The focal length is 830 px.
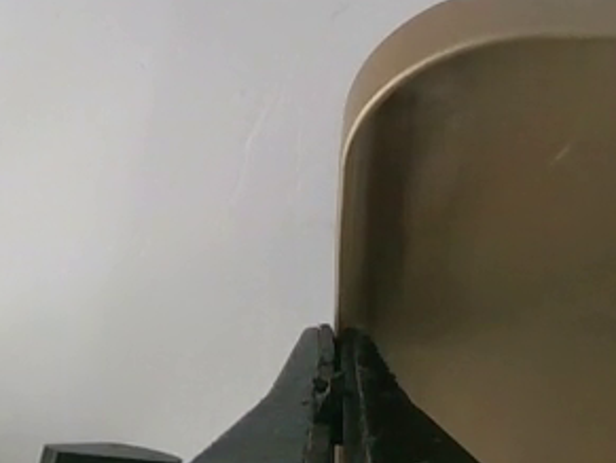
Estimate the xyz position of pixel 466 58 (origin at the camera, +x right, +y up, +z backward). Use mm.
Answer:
(23, 25, -121)

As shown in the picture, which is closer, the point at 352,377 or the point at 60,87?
the point at 352,377

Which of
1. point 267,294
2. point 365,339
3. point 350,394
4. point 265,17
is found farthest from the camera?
point 267,294

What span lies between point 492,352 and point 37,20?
0.714m

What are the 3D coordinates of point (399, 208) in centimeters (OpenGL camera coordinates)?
(1.5, 0.4, -13.4)

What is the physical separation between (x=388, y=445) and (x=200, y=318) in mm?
802

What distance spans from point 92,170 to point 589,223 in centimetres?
73.3

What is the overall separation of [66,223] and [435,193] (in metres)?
0.746

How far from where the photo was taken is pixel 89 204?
828 millimetres

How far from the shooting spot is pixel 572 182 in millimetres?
130

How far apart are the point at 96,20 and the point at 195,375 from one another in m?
0.379

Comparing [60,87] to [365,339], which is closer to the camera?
[365,339]

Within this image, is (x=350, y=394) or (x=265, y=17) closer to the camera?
(x=350, y=394)

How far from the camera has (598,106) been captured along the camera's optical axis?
0.122m

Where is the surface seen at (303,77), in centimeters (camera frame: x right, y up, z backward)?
(-0.3, 15.0, -81.1)

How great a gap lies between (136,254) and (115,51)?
202 millimetres

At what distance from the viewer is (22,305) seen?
854 mm

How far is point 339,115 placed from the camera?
82.7cm

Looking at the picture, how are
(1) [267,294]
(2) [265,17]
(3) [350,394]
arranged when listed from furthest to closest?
(1) [267,294]
(2) [265,17]
(3) [350,394]

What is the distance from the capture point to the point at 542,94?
0.401 feet

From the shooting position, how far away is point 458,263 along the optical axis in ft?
0.454

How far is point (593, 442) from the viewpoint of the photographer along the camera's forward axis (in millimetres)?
160

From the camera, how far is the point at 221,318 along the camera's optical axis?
88.0 cm
